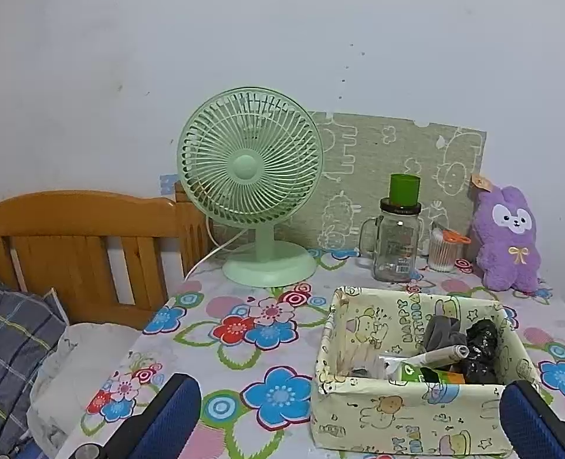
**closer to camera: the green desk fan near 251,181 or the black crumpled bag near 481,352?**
The black crumpled bag

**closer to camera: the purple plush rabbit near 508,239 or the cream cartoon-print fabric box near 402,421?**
The cream cartoon-print fabric box

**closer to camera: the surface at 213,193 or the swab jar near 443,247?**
The surface at 213,193

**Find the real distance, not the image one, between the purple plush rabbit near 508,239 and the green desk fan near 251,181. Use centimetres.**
47.5 centimetres

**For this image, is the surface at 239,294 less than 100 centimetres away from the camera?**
Yes

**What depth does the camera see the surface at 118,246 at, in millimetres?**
844 millimetres

